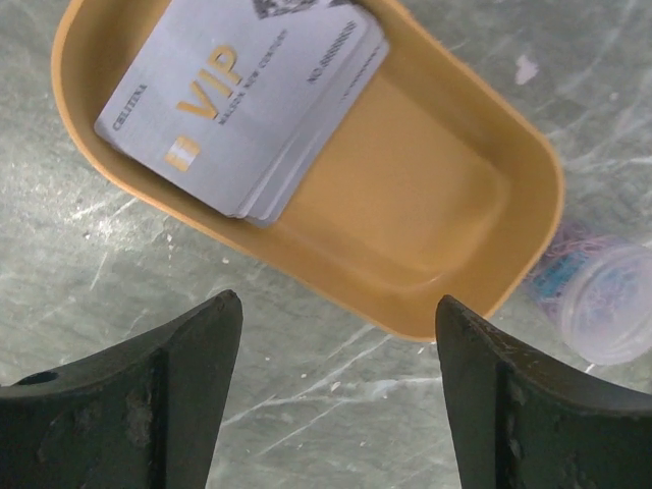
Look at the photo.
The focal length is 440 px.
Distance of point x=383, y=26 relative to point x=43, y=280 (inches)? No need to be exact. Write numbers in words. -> Seven inches.
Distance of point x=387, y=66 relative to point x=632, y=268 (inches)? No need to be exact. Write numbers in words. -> Six inches.
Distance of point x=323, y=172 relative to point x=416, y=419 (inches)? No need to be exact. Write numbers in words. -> Six inches.
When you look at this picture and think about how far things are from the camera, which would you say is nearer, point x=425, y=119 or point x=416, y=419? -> Point x=425, y=119.
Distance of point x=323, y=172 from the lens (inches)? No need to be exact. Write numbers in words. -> Eight inches.
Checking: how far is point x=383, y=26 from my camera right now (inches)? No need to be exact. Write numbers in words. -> Six inches.
